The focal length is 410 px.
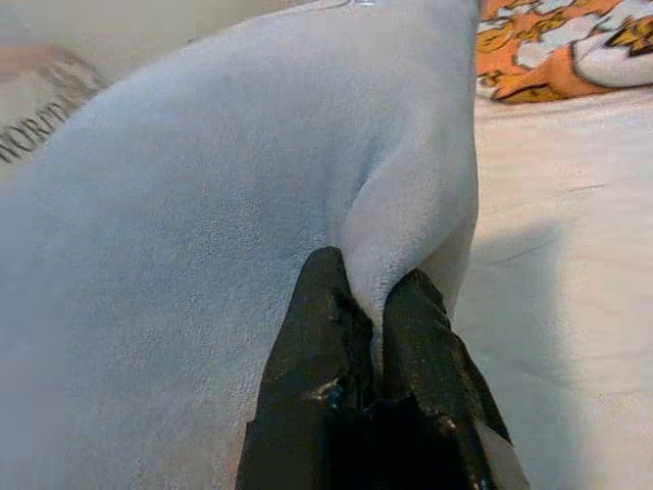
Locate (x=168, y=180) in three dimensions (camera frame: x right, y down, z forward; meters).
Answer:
(-0.043, -0.017, 0.112)

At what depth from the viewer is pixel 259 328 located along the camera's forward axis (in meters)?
0.091

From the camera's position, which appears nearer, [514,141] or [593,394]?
[593,394]

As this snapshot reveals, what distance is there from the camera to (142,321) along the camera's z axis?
9.6 centimetres

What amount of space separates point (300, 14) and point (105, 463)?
0.501 ft

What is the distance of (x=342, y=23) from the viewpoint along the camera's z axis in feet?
0.488

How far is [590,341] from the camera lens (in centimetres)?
27.5

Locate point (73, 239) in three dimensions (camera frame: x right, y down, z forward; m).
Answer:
(-0.068, -0.001, 0.111)

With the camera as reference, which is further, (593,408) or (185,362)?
(593,408)

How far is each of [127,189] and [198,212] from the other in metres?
0.024

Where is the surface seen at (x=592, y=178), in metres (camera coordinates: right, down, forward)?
(0.254, -0.061, 0.396)

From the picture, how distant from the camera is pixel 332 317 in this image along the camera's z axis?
0.224 feet

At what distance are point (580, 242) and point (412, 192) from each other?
316mm

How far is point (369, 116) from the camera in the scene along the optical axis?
110mm

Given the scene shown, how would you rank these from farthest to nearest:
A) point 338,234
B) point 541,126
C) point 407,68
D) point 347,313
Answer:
point 541,126, point 407,68, point 338,234, point 347,313

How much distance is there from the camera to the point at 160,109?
0.123 meters

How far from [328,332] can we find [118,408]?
52 mm

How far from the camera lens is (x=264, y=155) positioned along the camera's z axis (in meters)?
0.113

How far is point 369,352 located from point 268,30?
0.403 ft

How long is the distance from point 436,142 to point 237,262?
0.188ft

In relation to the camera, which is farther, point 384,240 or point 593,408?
point 593,408

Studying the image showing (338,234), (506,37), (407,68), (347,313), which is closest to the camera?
(347,313)

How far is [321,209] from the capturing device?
10.4 cm
